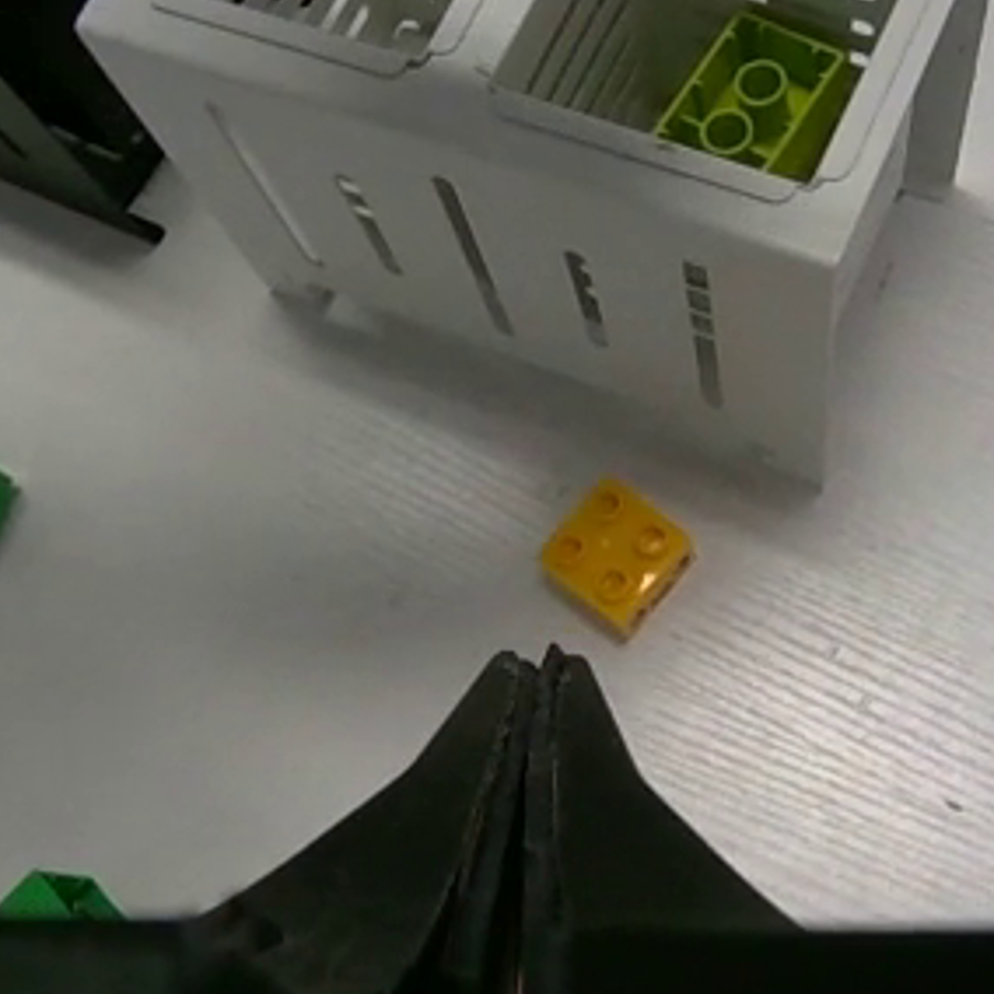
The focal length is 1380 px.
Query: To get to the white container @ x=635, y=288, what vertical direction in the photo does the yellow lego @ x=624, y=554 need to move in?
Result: up
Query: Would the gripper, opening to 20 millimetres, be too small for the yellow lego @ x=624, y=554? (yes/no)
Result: yes
